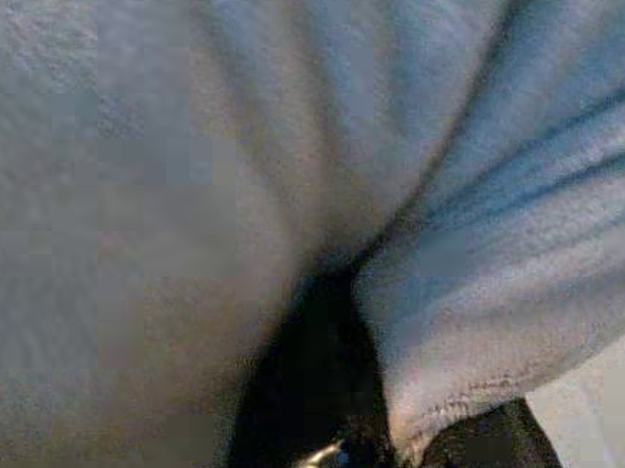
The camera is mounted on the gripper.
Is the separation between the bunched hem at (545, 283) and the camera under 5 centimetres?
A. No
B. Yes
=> A
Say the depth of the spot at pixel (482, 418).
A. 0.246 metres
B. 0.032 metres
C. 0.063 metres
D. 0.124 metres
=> C
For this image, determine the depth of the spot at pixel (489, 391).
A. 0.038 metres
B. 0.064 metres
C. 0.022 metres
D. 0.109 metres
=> B
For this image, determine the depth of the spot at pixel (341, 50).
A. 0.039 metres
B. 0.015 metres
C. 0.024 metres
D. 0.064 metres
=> D
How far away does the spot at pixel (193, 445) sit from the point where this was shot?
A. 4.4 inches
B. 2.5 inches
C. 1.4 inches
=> B
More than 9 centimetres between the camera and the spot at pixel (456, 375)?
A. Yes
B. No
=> B
